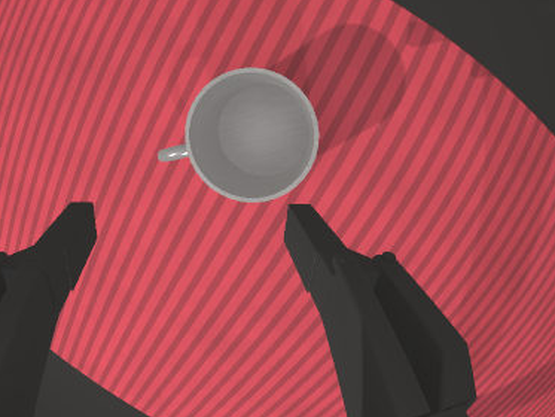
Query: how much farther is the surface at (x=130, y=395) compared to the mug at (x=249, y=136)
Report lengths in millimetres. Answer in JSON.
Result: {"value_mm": 104}
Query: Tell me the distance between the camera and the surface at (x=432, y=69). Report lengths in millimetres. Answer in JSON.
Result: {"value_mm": 280}
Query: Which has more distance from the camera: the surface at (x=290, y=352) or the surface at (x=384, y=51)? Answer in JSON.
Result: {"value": "surface at (x=290, y=352)"}
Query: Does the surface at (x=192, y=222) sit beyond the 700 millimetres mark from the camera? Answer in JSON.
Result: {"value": false}
